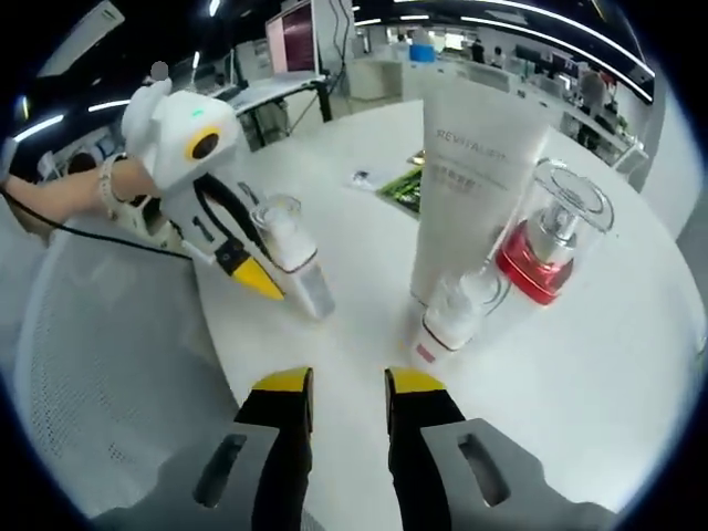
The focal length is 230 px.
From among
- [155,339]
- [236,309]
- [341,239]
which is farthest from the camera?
[341,239]

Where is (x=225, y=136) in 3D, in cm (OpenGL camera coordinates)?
(-8.7, 9.1, -12.9)

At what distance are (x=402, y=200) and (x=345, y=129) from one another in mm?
317

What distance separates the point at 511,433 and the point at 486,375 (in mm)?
63

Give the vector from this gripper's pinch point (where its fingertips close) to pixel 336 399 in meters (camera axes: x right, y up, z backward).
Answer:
(-0.022, -0.054, -0.044)

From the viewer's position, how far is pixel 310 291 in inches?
7.13

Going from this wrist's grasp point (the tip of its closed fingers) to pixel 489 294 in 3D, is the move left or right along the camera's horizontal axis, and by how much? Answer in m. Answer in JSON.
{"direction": "right", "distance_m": 0.044}

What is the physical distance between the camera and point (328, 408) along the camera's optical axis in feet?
0.549

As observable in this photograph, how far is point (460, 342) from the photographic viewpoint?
0.343 ft

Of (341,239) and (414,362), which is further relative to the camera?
(341,239)

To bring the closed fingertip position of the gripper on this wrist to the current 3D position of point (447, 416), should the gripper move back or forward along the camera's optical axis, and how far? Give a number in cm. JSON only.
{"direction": "back", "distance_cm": 6.7}

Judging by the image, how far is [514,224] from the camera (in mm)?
84

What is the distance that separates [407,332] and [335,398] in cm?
8.5

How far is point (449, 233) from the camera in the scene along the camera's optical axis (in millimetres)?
115

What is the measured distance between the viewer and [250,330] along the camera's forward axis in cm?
21.9

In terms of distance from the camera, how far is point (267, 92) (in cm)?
44.8

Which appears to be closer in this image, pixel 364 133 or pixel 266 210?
pixel 266 210

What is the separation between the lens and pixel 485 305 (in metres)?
0.081

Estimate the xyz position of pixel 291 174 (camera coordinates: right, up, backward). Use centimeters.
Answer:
(-10.6, 16.7, -39.2)

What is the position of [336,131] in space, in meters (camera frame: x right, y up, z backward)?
(-0.033, 0.328, -0.499)

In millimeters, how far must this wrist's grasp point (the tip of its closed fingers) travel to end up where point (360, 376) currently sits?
65

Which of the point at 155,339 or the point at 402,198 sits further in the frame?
the point at 402,198

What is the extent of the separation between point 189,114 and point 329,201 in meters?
0.238

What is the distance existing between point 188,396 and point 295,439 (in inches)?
6.92

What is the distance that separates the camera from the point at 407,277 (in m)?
0.234

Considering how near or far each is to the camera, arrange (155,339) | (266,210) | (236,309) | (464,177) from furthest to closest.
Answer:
(236,309)
(155,339)
(266,210)
(464,177)

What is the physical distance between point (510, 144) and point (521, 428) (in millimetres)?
215
